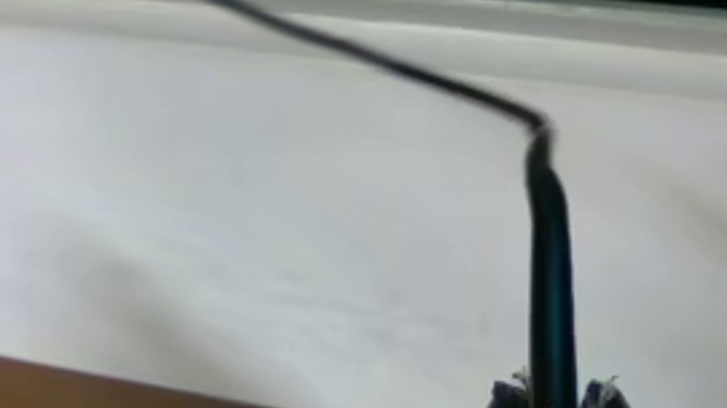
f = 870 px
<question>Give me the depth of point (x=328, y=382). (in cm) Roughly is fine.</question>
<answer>71 centimetres</answer>
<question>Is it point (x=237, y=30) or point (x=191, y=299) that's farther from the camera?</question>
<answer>Point (x=191, y=299)</answer>
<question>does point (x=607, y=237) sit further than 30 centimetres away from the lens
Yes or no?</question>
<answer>Yes</answer>
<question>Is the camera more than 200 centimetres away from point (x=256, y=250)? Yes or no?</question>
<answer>No</answer>
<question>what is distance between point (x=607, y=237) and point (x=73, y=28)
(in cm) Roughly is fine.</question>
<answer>35 centimetres</answer>
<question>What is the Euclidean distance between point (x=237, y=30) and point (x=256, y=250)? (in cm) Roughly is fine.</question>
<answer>17 centimetres</answer>
